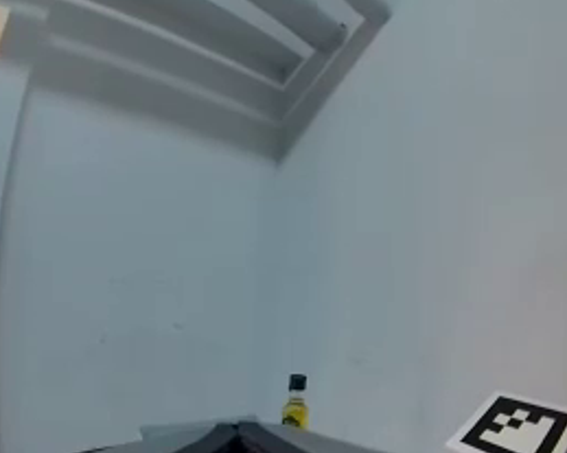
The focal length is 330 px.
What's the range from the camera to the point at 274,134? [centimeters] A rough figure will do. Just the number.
137
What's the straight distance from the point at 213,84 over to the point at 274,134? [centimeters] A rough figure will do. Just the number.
33
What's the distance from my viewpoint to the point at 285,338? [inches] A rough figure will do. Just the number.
46
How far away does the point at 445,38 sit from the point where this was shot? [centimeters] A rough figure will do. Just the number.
91
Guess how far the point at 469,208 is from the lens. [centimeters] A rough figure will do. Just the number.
80
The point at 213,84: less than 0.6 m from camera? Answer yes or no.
No.
